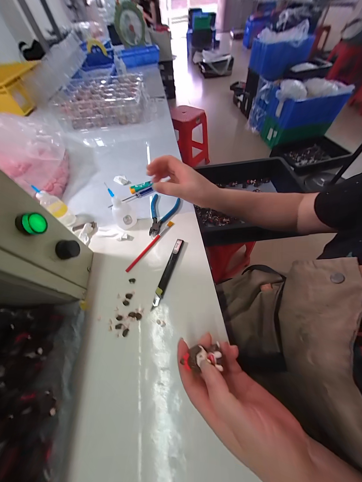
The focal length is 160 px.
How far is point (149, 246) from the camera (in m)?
0.33
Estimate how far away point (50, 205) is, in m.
0.33
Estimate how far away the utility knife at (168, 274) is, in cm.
29.6
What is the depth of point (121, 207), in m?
0.31
